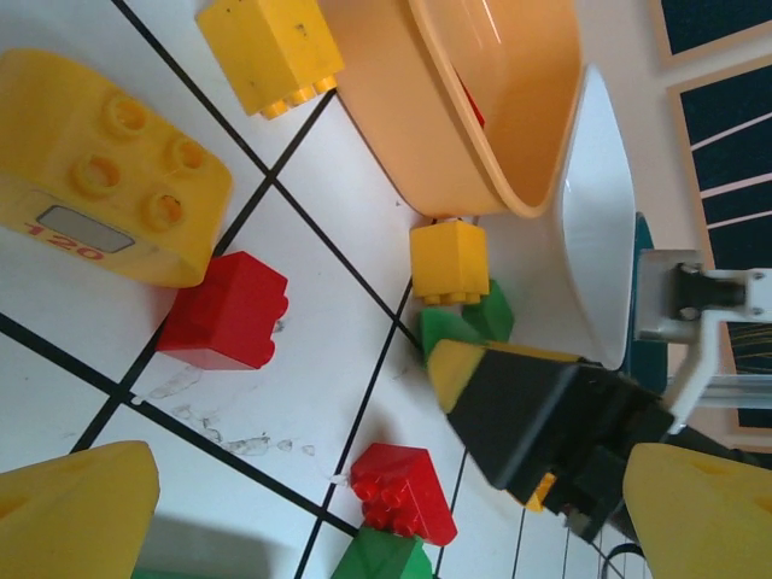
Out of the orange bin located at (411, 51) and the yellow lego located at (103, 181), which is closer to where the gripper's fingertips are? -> The yellow lego
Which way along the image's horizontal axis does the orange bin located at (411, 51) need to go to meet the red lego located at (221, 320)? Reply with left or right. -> Left
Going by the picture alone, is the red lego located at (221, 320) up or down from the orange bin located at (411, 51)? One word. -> Down
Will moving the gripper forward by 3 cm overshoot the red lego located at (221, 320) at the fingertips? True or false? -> False
